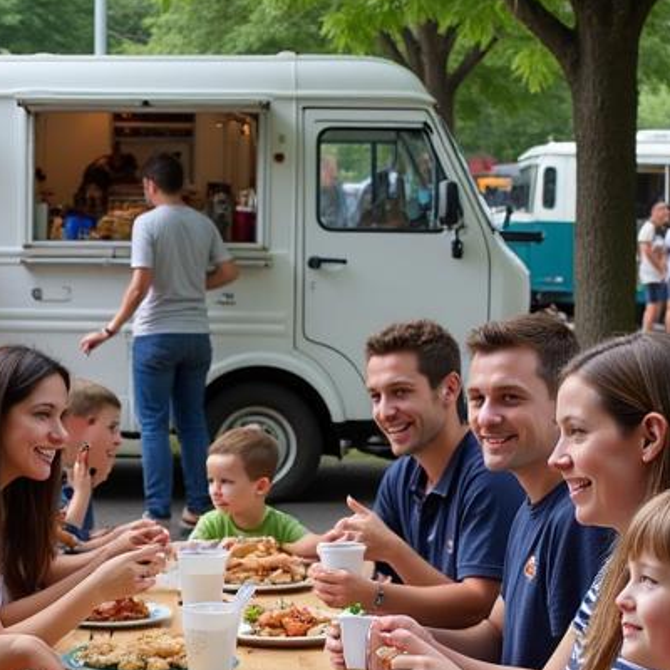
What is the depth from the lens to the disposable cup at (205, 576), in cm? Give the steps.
Opposite edges: (193, 541), (193, 604)
Physical size across the view ≈ 16.3 cm
Size in the image = 604 - 541 = 63 px
Focal length ≈ 1830 px
Depth = focal length × physical size / size in the image = 1830 × 16.3 / 63 = 473.5 cm
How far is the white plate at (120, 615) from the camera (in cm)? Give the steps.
Opposite edges: (82, 622), (171, 618)
Physical size across the view ≈ 25.0 cm
Size in the image = √((171 - 82)² + (622 - 618)²) = 89 px
Depth = focal length × physical size / size in the image = 1830 × 25.0 / 89 = 514.0 cm
